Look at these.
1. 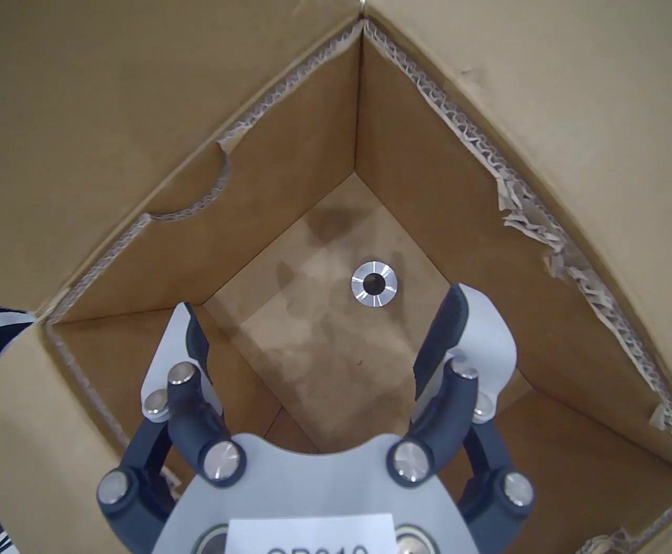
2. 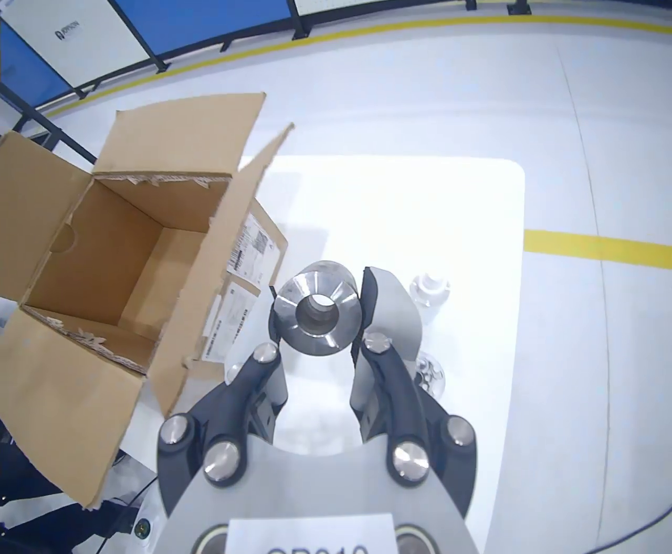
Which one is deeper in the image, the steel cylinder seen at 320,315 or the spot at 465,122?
the spot at 465,122
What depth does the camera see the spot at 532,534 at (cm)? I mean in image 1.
13.4cm
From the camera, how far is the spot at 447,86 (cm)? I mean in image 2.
134.9cm
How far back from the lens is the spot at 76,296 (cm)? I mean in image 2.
41.7cm
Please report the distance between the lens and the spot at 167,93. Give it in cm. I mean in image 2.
209.0cm
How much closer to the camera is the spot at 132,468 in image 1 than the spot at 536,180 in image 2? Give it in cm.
96.8cm
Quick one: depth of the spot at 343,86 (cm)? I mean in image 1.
14.5cm
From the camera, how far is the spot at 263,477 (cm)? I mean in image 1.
5.3cm
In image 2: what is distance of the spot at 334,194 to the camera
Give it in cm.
44.0cm
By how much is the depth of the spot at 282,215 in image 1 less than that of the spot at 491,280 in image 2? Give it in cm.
9.2cm
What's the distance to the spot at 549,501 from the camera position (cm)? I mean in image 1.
14.4cm
